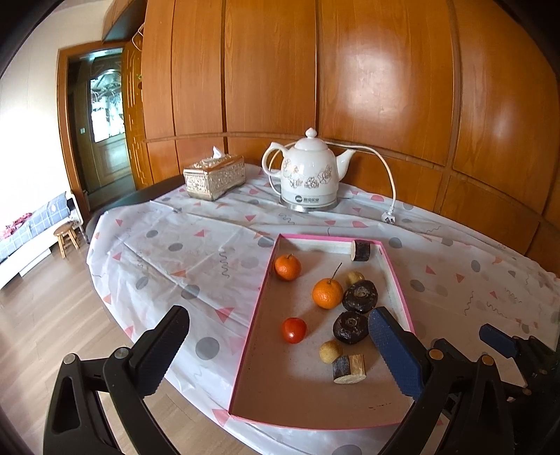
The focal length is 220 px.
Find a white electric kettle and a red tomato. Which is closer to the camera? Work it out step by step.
White electric kettle: at (310, 174), depth ≈ 46.4 cm
Red tomato: at (294, 327), depth ≈ 22.3 cm
Compare the depths: 22.3 < 46.4
Closer to the camera: red tomato
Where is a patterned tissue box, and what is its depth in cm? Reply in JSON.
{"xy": [214, 176], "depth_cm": 55.8}
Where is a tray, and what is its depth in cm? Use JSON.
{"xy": [284, 386], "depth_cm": 18.5}
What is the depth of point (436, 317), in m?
0.243
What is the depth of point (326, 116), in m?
0.520
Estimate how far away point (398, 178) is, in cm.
49.7
